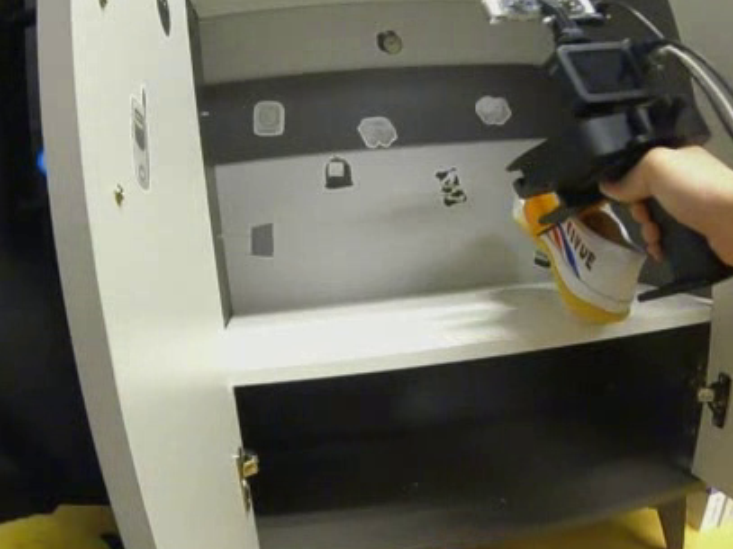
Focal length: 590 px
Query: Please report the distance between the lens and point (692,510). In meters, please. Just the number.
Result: 0.550
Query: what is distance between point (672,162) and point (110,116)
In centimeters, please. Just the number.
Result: 29.9
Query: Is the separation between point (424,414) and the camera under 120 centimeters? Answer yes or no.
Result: Yes.
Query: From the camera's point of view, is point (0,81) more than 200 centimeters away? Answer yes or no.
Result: No.
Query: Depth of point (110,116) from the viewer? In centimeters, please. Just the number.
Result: 19.9
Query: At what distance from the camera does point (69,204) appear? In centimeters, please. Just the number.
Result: 16.4
